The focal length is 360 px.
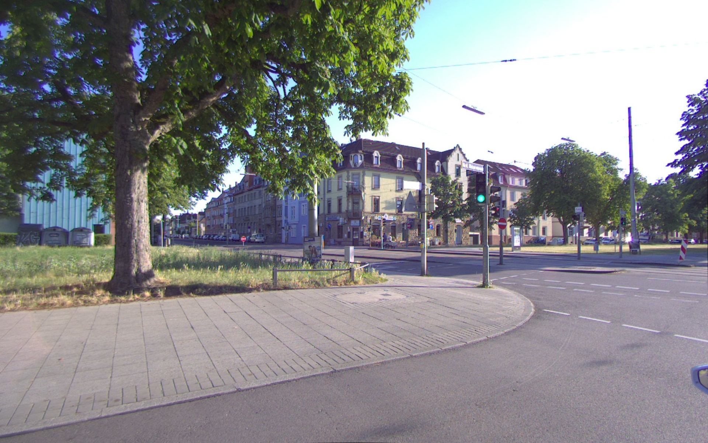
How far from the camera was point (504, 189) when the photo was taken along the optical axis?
72.6 metres

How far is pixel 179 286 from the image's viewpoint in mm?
7279

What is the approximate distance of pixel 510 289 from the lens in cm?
944

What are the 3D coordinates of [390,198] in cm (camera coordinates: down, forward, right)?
(-393, 5788, 542)

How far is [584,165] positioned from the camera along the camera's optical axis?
54.6 meters

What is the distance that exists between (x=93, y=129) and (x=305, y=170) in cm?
501

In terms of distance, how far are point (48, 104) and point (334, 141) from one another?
23.9 feet

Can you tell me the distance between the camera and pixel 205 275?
28.2 feet

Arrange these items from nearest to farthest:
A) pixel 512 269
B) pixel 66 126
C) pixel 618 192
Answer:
pixel 66 126 → pixel 512 269 → pixel 618 192

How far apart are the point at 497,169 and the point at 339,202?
35.3 metres

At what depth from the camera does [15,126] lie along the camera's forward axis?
9219 mm

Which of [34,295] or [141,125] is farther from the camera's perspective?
[141,125]

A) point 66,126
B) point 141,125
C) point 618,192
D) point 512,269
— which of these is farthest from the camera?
point 618,192

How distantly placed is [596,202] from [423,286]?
6593cm

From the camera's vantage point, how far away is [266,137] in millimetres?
10777

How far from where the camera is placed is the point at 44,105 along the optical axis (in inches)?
365

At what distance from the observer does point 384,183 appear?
57.2 m

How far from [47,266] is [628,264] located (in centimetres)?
2194

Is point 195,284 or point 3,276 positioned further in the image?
point 3,276

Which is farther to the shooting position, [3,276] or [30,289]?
[3,276]

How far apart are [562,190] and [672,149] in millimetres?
31124

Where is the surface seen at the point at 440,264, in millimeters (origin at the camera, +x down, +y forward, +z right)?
(1815, 17118, 3937)

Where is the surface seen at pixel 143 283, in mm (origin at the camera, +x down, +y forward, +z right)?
(1130, 7227, -4245)
